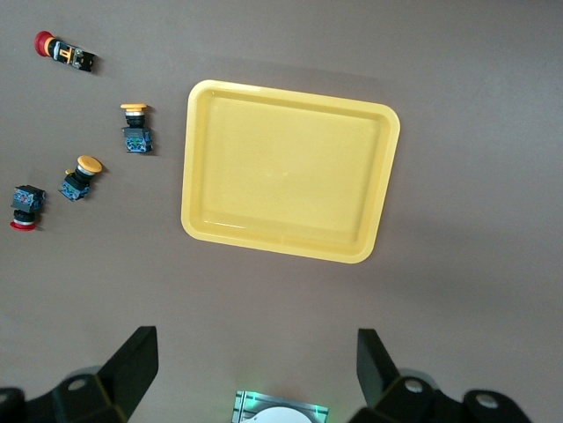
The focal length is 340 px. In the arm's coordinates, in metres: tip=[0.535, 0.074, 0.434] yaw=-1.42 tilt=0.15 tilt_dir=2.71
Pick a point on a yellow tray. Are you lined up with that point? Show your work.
Yellow tray: pixel (288, 167)
Where the gripper would land: (295, 187)
Error right in the image ≈ -0.012 m
Error up in the image ≈ 0.033 m
Image right, in the arm's axes = (cos(yaw), sin(yaw)) = (cos(-1.42), sin(-1.42)) = (0.150, -0.989)
Image up, in the arm's axes = (-sin(yaw), cos(yaw)) = (0.989, 0.150)
Move = error right · image right + error up · image up = -0.012 · (0.150, -0.989) + 0.033 · (0.989, 0.150) = (0.031, 0.017) m
New position = tip + move = (0.535, 0.074) + (0.031, 0.017) = (0.566, 0.091) m
Distance to move = √(0.031² + 0.017²) = 0.035 m
Lined up (within 0.02 m)? 0.035 ≥ 0.02, so no
